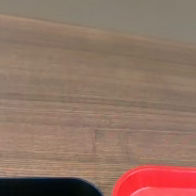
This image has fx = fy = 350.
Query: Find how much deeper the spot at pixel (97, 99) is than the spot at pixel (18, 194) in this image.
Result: 171 mm
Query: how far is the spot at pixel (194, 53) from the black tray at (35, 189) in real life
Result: 438 mm
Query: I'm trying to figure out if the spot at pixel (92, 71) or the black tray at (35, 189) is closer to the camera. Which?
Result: the black tray at (35, 189)
